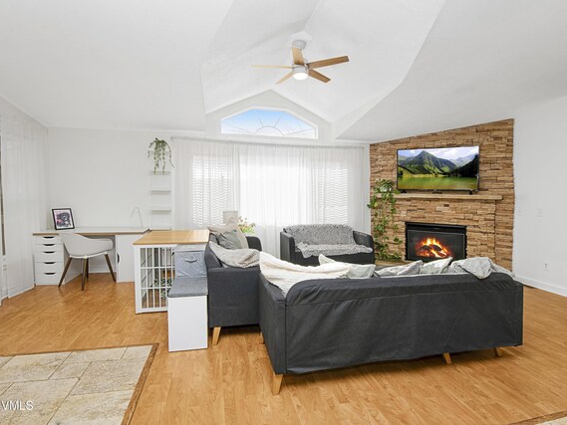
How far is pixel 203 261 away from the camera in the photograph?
131 inches

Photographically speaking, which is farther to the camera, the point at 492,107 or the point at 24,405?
the point at 492,107

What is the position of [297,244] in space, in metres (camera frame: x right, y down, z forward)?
(0.24, 0.56, 5.69)

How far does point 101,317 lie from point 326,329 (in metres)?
2.63

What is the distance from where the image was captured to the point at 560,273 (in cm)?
433

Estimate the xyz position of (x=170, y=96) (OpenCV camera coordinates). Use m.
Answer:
(-1.52, -1.57, 4.31)

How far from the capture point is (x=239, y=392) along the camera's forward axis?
7.07 feet

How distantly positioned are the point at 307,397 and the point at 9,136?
15.6ft

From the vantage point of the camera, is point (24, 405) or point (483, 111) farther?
point (483, 111)

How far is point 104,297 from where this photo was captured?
4130mm

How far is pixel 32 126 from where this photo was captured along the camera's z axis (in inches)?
182

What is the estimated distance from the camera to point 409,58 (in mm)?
3645

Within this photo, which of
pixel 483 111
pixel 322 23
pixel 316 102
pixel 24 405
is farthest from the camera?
pixel 316 102

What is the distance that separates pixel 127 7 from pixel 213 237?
2.62 metres

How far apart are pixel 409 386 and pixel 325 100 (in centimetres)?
480

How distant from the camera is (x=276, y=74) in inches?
221

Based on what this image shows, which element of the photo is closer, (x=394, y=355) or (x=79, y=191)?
(x=394, y=355)

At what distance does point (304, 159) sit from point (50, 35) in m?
4.38

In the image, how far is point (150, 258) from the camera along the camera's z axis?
4460 mm

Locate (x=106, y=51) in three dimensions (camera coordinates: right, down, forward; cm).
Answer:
(-180, -163, 324)

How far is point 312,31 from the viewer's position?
4270 mm

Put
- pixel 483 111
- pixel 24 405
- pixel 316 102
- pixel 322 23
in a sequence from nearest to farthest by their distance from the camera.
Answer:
pixel 24 405, pixel 322 23, pixel 483 111, pixel 316 102

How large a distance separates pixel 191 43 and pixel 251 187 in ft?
10.7
